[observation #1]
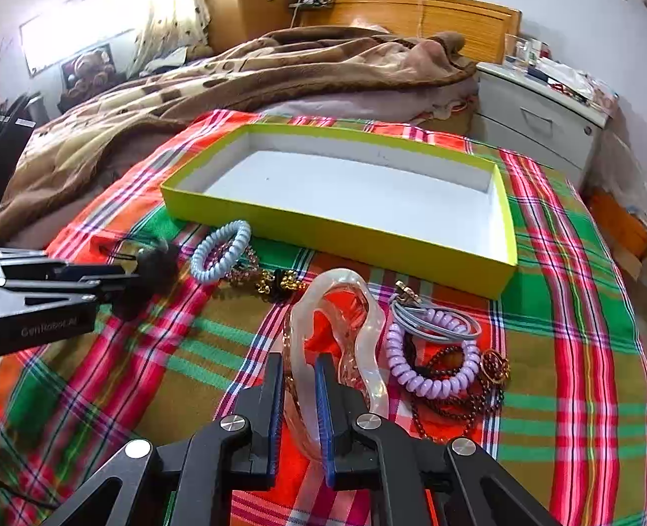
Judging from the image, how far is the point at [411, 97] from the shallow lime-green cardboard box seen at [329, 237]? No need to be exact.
641 millimeters
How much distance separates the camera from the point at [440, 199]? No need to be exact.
264 millimeters
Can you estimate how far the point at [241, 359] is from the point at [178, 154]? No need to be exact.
300 millimeters
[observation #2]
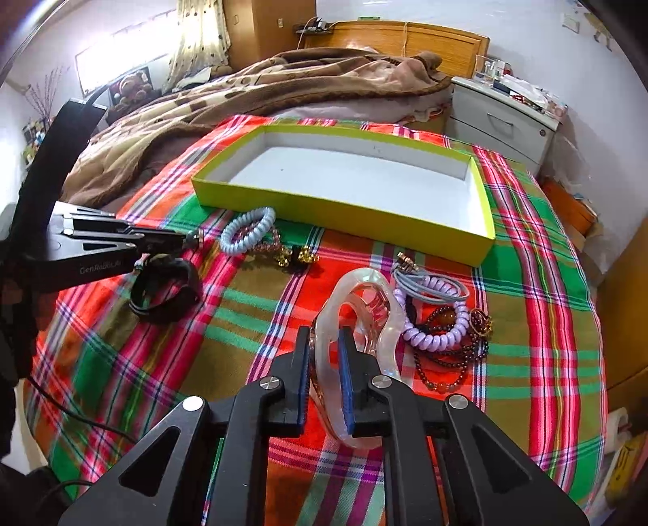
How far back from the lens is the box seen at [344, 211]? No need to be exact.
181 millimeters
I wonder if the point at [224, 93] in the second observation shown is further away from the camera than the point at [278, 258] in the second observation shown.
Yes
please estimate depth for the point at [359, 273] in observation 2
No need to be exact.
133 millimeters
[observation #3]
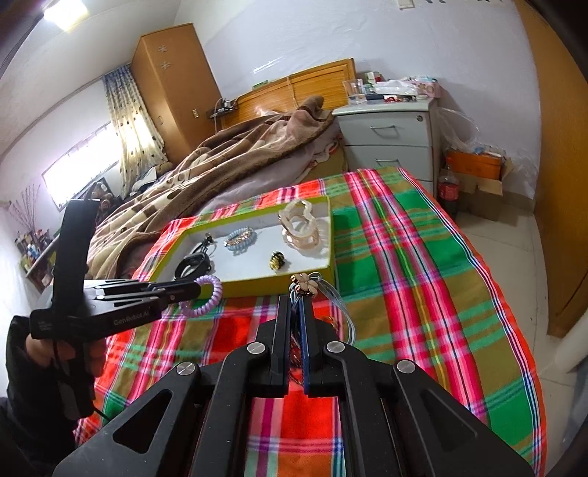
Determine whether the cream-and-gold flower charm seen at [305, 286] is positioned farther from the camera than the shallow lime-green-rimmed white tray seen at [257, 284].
No
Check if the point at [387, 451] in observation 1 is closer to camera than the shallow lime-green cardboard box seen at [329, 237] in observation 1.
Yes
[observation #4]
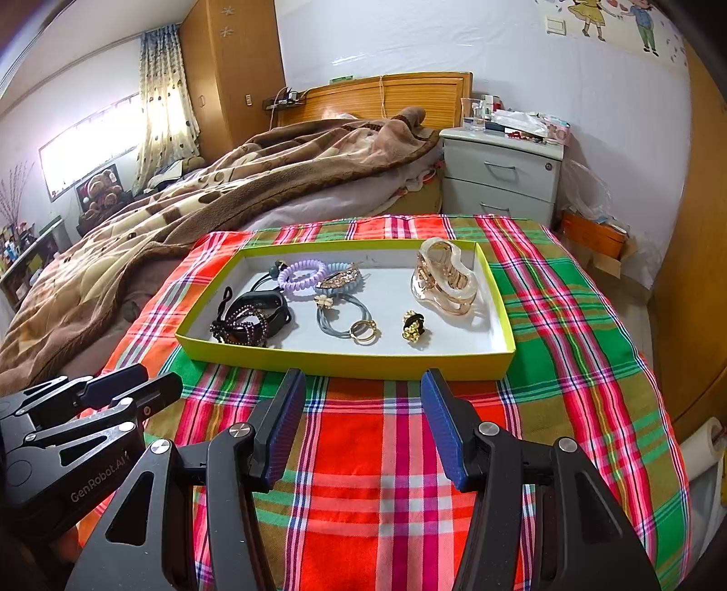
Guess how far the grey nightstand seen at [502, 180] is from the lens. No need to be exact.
722 millimeters
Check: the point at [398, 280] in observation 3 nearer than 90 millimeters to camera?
No
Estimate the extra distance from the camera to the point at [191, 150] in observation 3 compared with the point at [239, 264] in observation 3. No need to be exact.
1506 millimeters
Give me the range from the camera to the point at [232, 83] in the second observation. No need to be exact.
836 millimeters
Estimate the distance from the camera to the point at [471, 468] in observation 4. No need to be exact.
65 millimeters
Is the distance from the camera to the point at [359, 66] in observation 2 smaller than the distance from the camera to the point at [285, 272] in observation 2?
No
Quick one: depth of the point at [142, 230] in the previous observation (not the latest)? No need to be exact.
672 millimeters
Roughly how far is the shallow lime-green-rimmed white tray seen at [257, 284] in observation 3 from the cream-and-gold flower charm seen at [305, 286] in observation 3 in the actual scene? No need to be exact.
122 millimeters
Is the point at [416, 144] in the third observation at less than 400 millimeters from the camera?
No
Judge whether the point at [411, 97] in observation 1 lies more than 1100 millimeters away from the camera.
No
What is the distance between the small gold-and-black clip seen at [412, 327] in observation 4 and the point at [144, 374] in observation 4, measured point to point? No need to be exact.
207 millimeters
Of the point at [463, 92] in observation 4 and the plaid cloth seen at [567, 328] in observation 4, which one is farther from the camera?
The point at [463, 92] in observation 4
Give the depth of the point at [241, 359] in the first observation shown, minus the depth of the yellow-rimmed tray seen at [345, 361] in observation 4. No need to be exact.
-26 millimeters
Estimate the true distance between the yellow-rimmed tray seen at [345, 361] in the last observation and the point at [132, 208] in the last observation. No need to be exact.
1577 millimeters
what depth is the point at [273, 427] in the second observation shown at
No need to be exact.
63 millimeters
